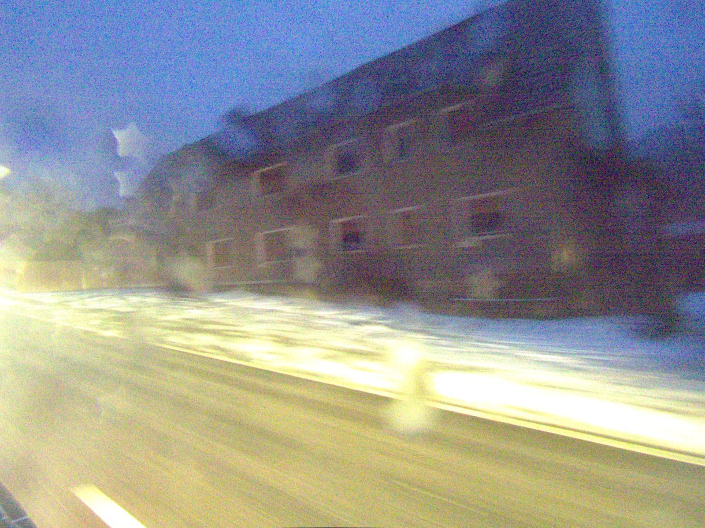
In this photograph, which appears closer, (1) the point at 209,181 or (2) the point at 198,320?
(2) the point at 198,320

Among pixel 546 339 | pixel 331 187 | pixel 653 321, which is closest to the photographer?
pixel 546 339

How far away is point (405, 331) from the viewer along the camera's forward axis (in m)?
9.84

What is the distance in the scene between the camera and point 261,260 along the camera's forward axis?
20162 mm

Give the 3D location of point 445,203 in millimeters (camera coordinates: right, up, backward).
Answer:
(2975, 1898, -14239)

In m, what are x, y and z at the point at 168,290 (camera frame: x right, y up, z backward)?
(-9.73, -1.37, -22.80)

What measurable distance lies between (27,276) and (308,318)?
83.0 feet

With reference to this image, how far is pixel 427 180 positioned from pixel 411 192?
708 millimetres

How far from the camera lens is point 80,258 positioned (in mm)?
34988

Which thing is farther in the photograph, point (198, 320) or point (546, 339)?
point (198, 320)

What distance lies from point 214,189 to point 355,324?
14544 mm

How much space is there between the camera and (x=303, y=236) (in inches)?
722

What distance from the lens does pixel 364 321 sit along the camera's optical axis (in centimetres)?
1114

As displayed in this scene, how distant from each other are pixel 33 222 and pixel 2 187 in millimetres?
10071

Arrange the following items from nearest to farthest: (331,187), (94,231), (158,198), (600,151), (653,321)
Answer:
(653,321) < (600,151) < (331,187) < (158,198) < (94,231)

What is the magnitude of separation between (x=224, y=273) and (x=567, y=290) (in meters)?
15.7

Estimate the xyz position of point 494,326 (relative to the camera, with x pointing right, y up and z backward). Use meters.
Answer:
(3.22, -1.40, -10.18)

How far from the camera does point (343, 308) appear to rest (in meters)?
13.6

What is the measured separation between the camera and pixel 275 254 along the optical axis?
19.7 metres

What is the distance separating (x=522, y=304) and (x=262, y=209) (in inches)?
484

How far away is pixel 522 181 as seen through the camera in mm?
12725

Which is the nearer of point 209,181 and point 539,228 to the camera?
point 539,228

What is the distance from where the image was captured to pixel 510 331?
30.7 feet
